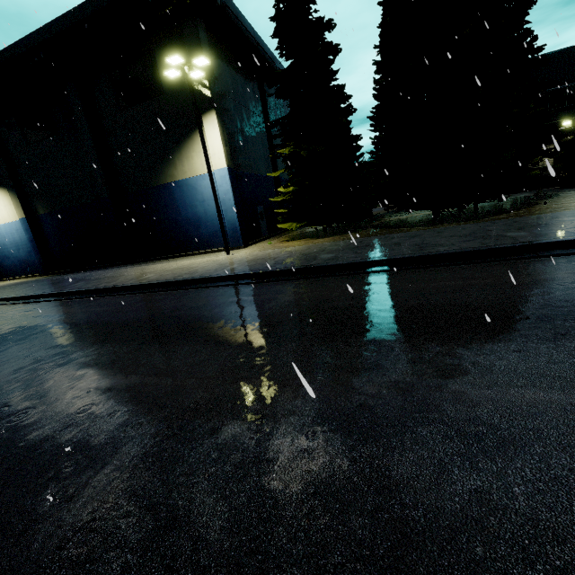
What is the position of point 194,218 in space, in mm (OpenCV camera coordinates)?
(-6625, -4897, 20484)

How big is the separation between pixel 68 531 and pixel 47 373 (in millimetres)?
3988

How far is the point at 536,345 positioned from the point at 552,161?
101 ft

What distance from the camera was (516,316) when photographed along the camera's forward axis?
424 centimetres

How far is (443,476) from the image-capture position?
2117 millimetres

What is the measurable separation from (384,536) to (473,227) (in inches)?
459

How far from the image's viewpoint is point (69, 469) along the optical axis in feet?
9.26

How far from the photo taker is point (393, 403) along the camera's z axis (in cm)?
293

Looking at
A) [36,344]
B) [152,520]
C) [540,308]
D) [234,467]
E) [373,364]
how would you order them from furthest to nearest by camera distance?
[36,344] → [540,308] → [373,364] → [234,467] → [152,520]

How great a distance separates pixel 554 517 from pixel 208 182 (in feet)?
67.9

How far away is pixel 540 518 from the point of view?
176 centimetres

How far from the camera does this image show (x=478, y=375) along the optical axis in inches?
123

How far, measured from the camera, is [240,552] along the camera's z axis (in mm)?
1861

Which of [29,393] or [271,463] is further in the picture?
[29,393]

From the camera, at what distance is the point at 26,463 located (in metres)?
3.01

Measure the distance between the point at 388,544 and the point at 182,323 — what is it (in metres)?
5.71

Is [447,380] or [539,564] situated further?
[447,380]

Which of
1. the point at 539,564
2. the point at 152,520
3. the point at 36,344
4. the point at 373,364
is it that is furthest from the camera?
the point at 36,344

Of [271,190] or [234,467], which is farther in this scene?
[271,190]

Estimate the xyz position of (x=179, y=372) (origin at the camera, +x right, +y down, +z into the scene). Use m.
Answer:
(-1.64, 1.29, 4.36)

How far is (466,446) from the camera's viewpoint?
7.61ft

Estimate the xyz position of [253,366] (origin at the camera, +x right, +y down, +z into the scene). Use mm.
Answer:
(-487, 1136, 4156)

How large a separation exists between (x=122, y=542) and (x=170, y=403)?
63.7 inches
